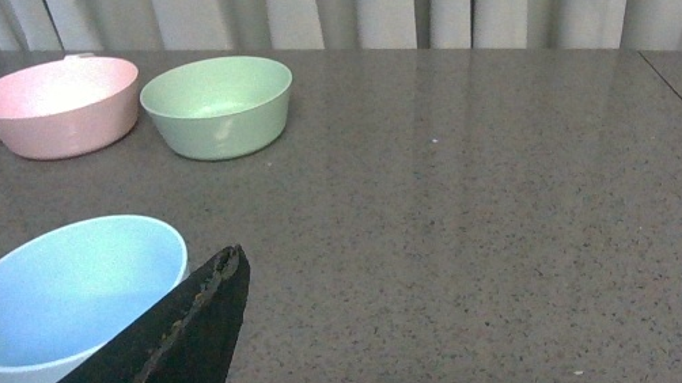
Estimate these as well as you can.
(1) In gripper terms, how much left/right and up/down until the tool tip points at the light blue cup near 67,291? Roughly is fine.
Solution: 16 centimeters to the left / 11 centimeters down
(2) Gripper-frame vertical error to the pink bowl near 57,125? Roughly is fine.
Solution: 13 centimeters down
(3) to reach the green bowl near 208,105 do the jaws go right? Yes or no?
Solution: No
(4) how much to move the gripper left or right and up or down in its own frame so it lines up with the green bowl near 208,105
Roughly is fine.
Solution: 19 centimeters to the left / 15 centimeters down
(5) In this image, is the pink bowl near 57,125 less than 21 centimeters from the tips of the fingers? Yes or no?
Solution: No
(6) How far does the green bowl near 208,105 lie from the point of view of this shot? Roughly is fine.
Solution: 49 centimeters
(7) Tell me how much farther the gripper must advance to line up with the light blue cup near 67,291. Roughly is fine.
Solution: 9 centimeters
